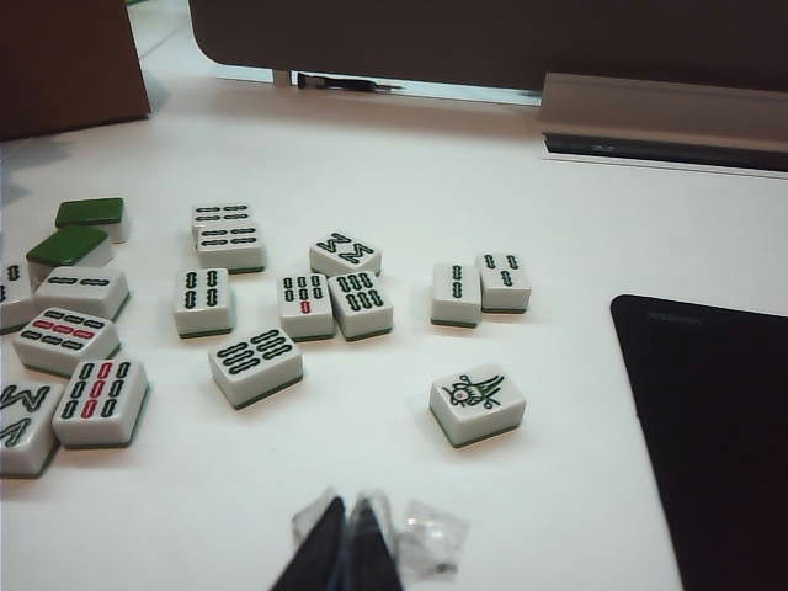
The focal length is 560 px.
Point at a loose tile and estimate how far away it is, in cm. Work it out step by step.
Pixel: (256, 366)
Opposite edges: (217, 384), (296, 347)
Size in pixels = sqrt((296 - 217)**2 + (384 - 347)**2) = 87 px
Physical size ~ 4.7 cm
Distance from the camera = focal length * physical size / size in pixels = 560 * 4.7 / 87 = 30.3 cm
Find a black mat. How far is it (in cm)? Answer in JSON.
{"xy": [725, 419], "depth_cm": 32.6}
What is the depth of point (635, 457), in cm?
30.3
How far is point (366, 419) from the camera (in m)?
0.311
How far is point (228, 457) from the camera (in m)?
0.286
